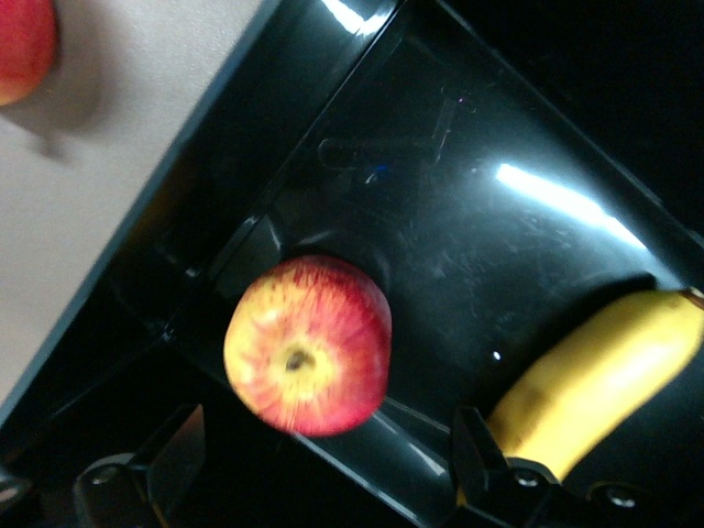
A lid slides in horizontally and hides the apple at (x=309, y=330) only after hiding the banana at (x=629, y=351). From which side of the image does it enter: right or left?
Right.
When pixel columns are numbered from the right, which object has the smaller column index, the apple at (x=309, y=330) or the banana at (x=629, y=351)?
The banana.
